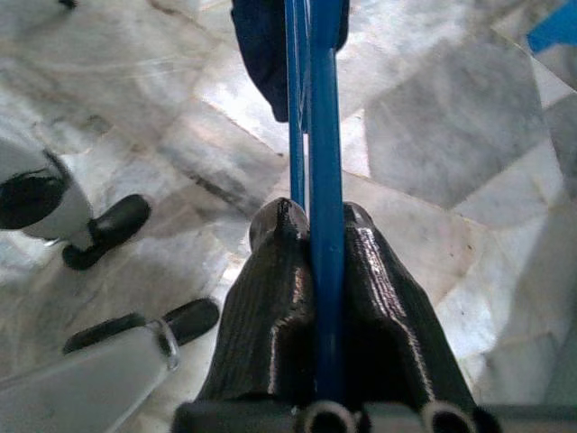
- depth reading for the spot at (511, 354): 28.4 inches
- est. distance the spot at (511, 354) to the spot at (53, 17): 46.2 inches
- sensor-to-spot at (527, 80) distance: 33.7 inches
- viewer distance to the spot at (53, 17): 30.9 inches
- the spot at (412, 106) camera distance: 31.7 inches
- foreground pick, the spot at (69, 267) vs the spot at (323, 150): the spot at (323, 150)
